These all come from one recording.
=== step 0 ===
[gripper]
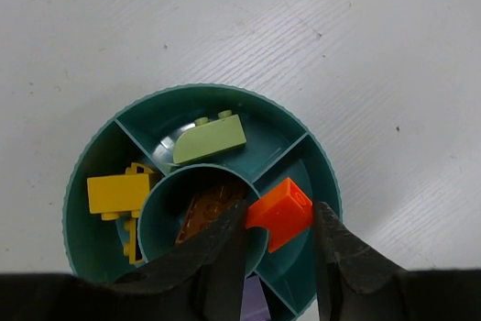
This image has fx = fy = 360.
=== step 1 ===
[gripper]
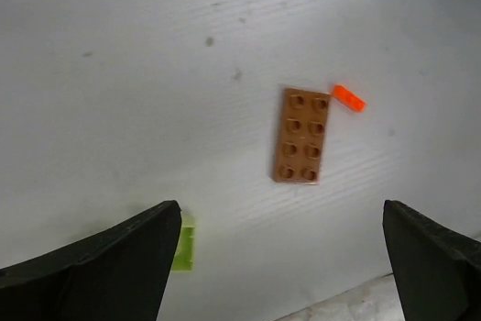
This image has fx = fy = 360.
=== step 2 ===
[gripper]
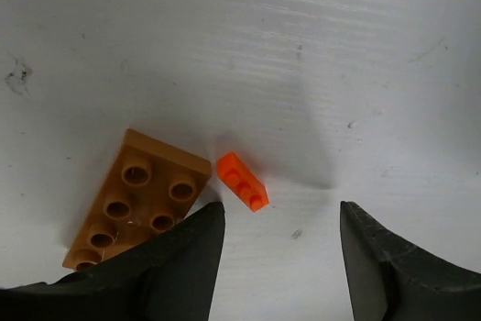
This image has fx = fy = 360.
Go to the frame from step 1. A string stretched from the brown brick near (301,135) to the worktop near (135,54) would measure 11.4 cm.
